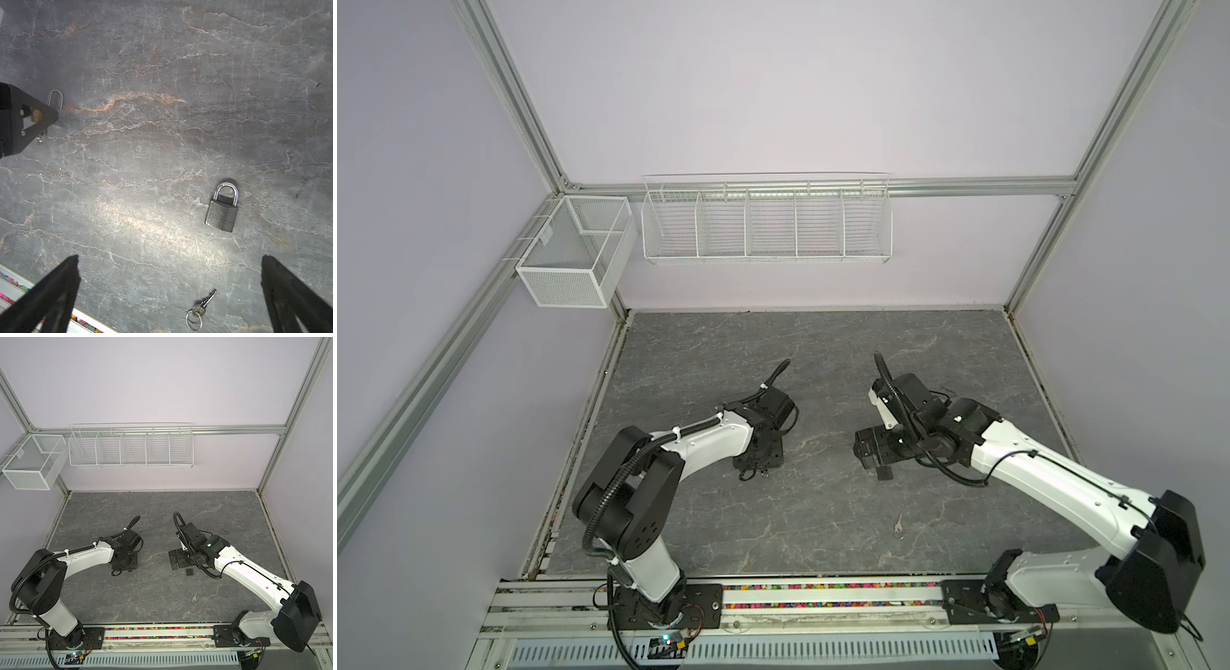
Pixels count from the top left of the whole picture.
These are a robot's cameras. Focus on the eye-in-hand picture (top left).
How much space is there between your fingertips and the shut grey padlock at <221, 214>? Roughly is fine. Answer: It measures 130 millimeters.
